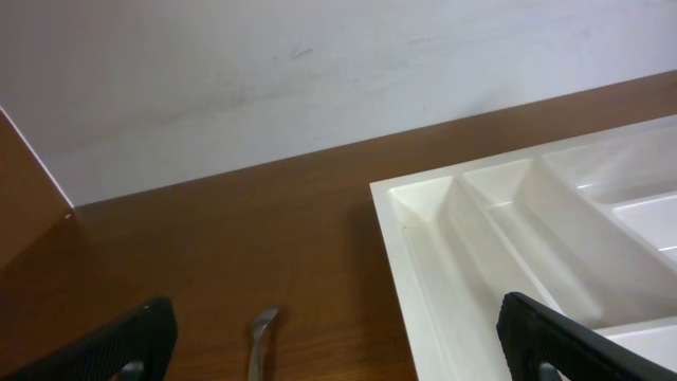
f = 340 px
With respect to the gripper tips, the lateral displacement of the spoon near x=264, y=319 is 69 mm left.
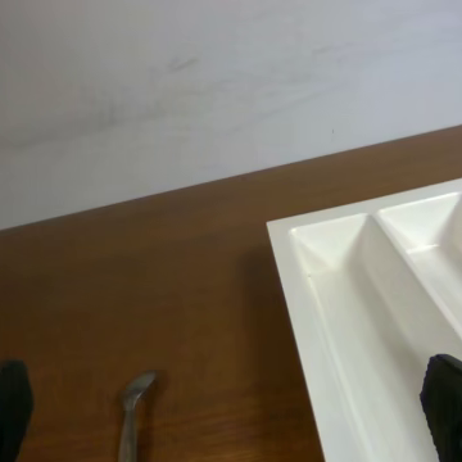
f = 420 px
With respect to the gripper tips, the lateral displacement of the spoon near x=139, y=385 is 69 mm left.
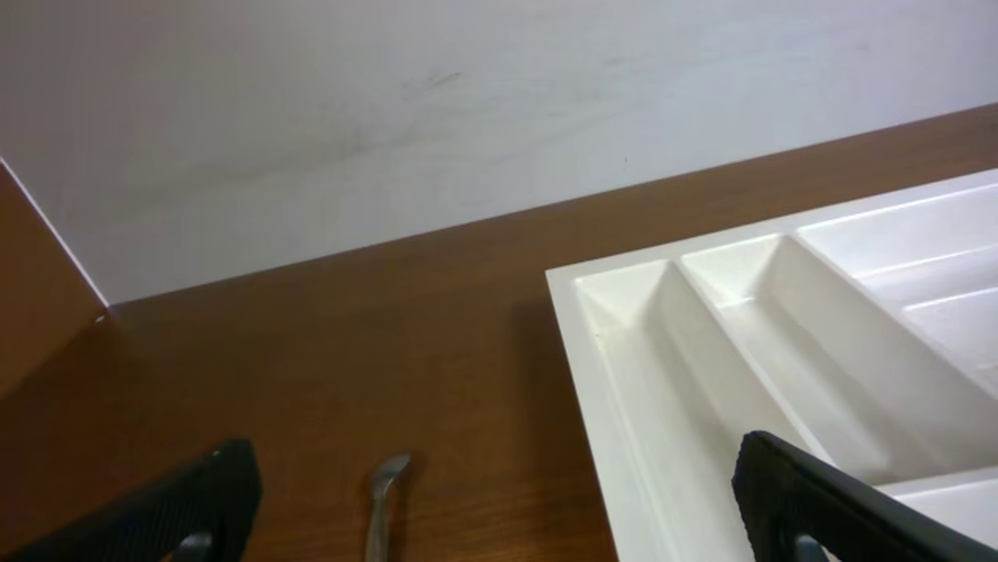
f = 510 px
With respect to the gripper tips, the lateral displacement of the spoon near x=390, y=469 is 69 mm left.
